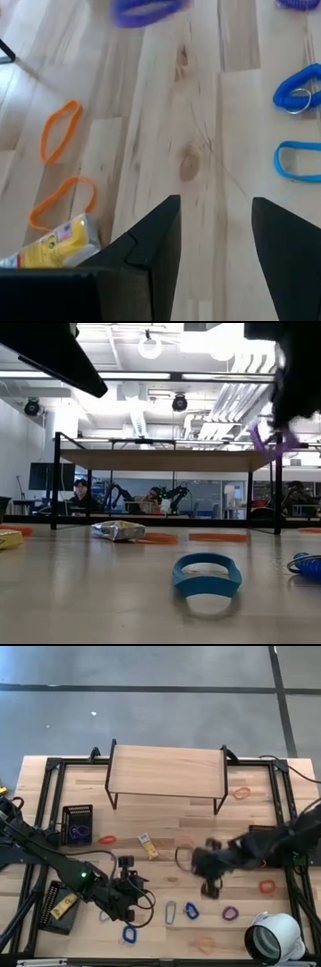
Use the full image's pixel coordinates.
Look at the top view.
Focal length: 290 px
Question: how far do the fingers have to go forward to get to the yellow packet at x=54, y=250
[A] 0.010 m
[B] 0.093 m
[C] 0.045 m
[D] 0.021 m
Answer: B

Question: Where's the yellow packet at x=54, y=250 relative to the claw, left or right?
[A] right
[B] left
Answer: B

